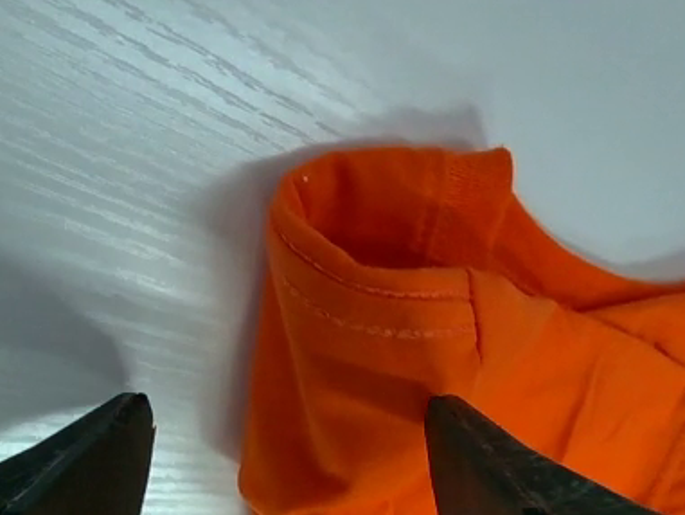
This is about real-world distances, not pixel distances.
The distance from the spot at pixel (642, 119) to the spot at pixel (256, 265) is 134 mm.
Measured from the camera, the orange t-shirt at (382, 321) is 138 mm away.
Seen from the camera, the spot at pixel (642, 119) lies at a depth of 220 mm.
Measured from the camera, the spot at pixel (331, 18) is 147 mm away.
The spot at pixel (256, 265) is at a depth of 157 mm.
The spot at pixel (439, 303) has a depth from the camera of 142 mm.
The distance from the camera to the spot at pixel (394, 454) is 151 mm.
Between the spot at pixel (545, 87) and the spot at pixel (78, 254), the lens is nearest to the spot at pixel (78, 254).
